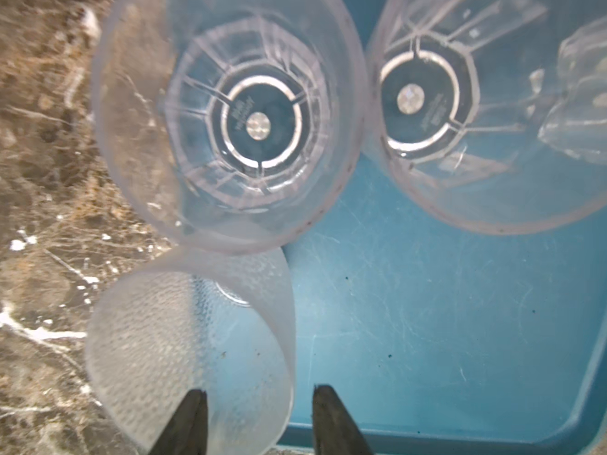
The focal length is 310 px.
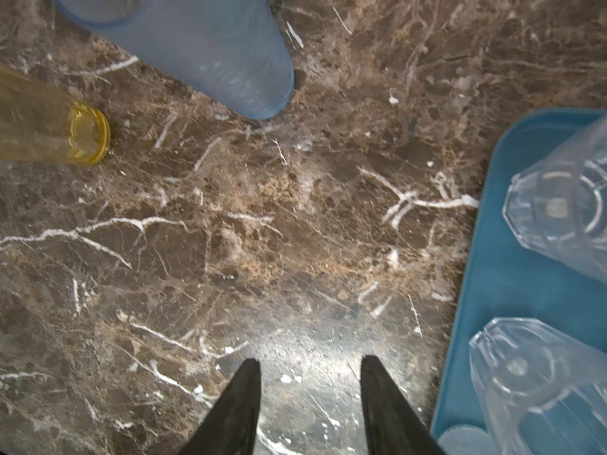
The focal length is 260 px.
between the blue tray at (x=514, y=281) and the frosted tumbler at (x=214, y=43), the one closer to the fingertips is the frosted tumbler.
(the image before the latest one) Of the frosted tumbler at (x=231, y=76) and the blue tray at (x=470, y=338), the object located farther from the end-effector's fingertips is the blue tray.
